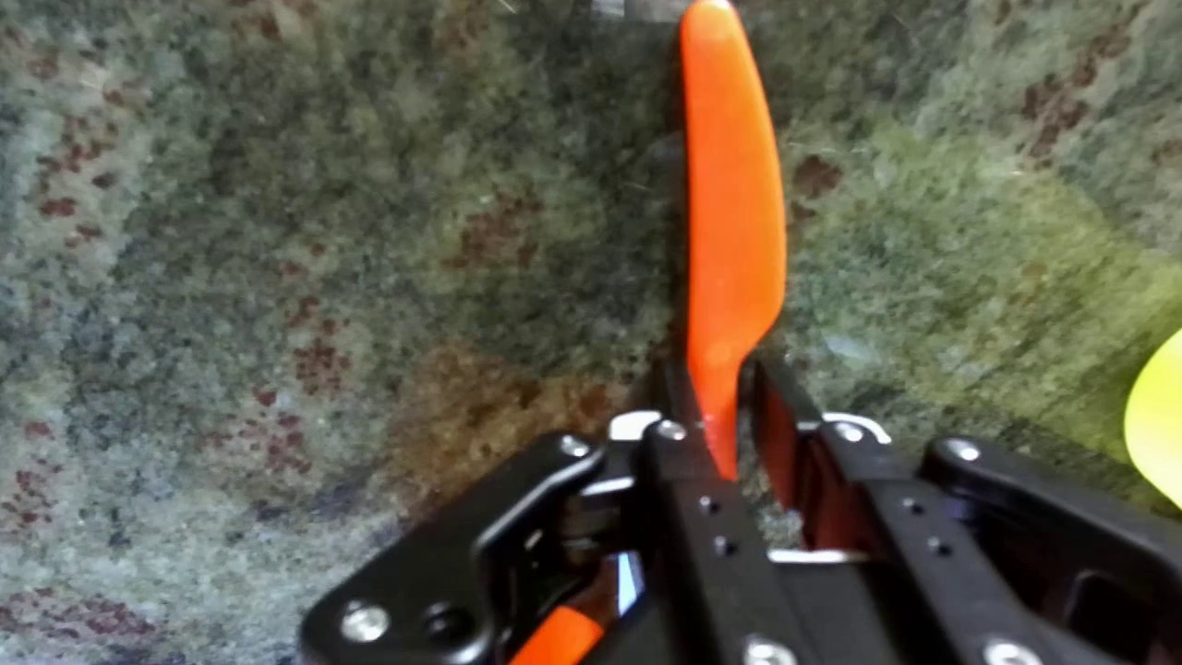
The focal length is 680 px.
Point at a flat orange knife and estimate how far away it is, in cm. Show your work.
Location: (735, 223)
Edge pixels: (688, 240), (786, 238)
Apparent span = sqrt((786 - 688)**2 + (240 - 238)**2) = 98 px
Physical span ~ 2.2 cm
Distance = focal length * physical span / apparent span = 680 * 2.2 / 98 = 15.3 cm
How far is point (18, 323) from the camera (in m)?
0.150
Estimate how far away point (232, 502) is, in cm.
17.0
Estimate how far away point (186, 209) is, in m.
0.145
